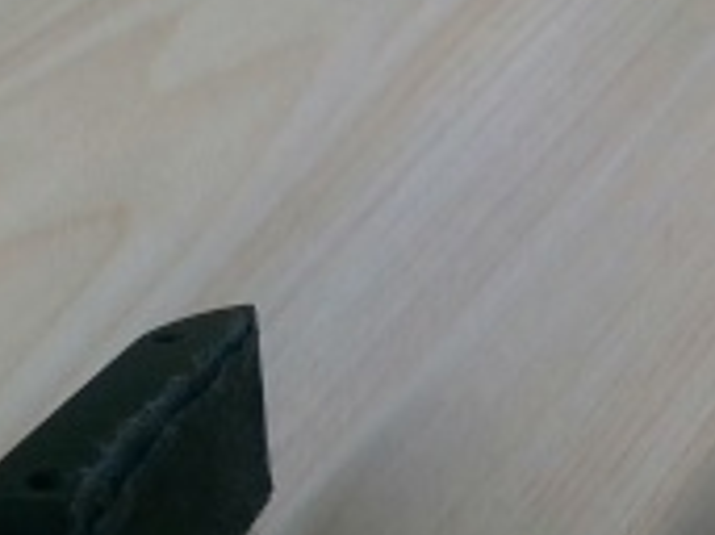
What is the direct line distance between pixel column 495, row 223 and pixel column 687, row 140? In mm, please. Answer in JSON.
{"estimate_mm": 36}
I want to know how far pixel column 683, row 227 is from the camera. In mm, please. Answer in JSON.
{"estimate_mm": 135}
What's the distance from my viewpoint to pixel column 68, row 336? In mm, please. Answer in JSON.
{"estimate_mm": 135}
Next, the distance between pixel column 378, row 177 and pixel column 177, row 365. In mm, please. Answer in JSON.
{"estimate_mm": 67}
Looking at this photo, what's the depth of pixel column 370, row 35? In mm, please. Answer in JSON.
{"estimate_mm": 156}
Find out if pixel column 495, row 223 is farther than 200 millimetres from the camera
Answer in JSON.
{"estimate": false}
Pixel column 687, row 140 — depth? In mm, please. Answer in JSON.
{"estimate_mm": 142}
